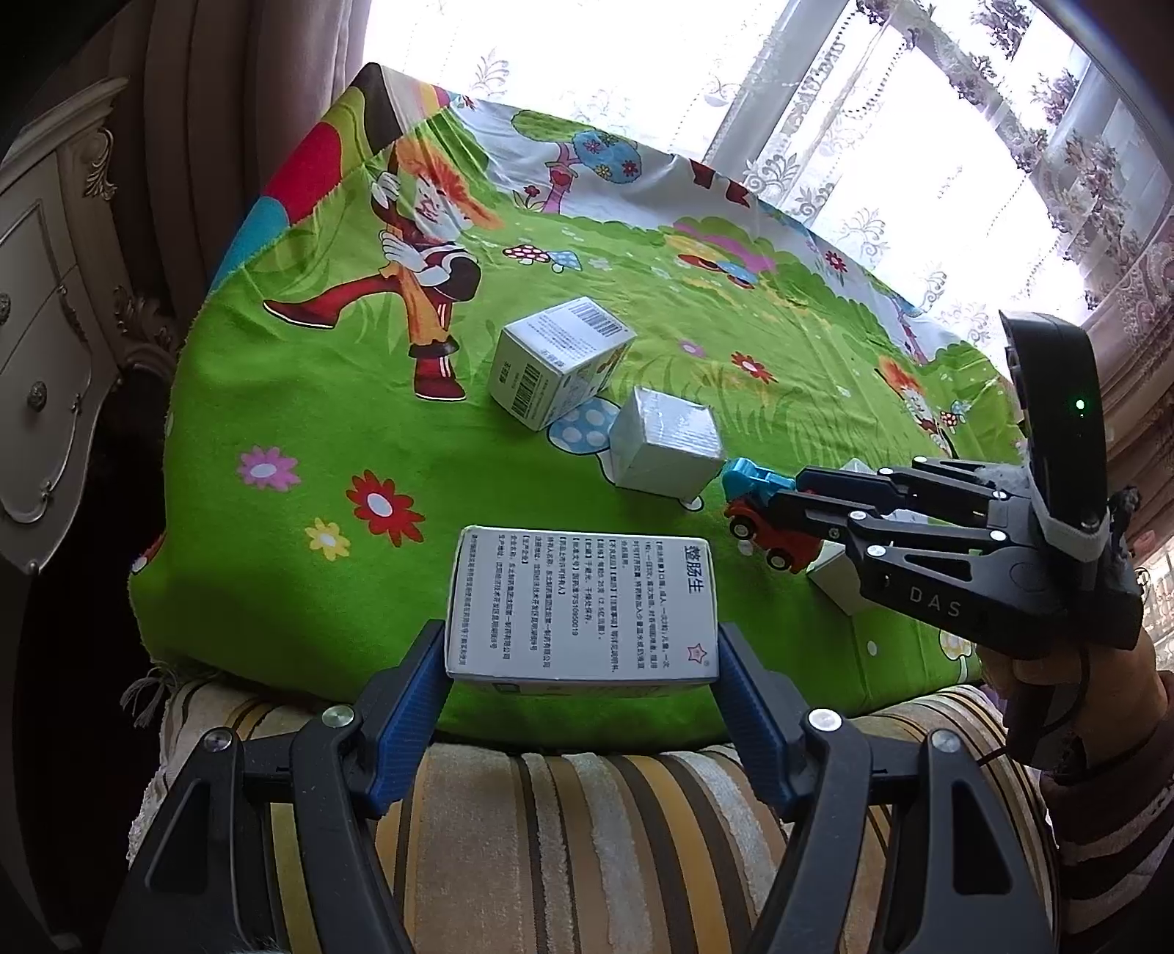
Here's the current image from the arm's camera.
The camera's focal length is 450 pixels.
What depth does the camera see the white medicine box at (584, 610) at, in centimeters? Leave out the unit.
10.7
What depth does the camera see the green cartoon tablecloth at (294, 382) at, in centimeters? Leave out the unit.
15.6
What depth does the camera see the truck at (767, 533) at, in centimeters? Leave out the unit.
20.9
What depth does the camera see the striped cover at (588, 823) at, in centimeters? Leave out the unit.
11.1
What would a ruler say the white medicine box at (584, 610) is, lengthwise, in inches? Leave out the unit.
2.6
